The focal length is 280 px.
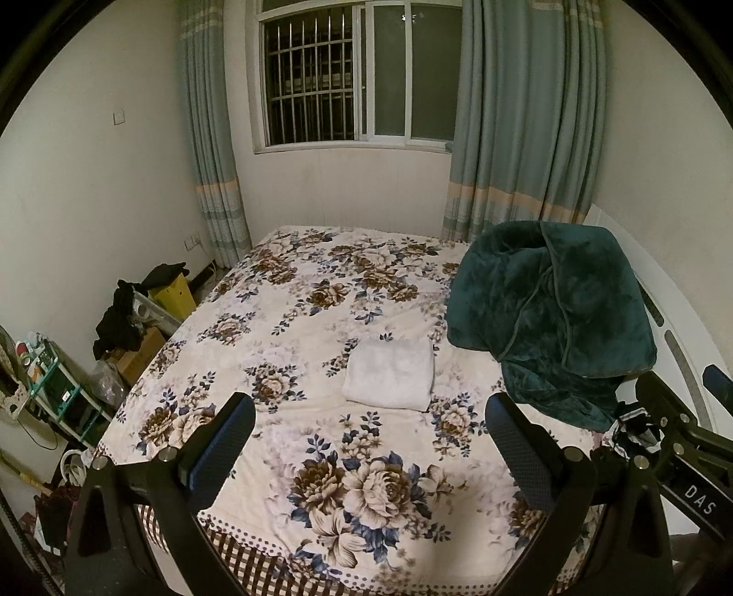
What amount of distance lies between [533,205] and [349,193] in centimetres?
91.3

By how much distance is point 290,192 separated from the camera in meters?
1.399

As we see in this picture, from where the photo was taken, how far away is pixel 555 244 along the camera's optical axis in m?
0.727

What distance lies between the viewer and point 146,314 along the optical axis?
94.9cm

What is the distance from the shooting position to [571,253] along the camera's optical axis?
2.229 ft

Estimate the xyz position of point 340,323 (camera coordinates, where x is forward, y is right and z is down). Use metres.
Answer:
(0.811, -0.088, 0.043)

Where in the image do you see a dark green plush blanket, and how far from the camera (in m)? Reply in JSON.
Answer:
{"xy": [550, 312], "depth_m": 0.684}

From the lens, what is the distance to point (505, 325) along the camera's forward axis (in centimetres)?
71.0

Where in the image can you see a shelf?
[55,390]

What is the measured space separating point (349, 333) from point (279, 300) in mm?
279

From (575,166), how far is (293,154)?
136.1cm

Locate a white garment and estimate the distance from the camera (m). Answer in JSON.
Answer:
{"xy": [391, 379], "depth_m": 0.656}

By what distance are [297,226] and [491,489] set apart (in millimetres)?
1321

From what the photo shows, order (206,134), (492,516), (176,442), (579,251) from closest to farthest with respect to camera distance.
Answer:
(492,516), (176,442), (579,251), (206,134)

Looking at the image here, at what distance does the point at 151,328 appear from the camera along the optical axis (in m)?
0.986

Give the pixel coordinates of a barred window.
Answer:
(353, 78)

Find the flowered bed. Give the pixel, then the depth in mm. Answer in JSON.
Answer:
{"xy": [321, 294], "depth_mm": 917}

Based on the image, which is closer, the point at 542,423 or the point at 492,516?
the point at 492,516

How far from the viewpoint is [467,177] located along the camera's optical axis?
1.086m

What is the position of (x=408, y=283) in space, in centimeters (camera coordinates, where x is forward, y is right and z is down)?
(96.6, 12.9, -8.8)

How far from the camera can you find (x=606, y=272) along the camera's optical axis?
0.590 meters

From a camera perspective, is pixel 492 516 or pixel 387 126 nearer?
pixel 492 516
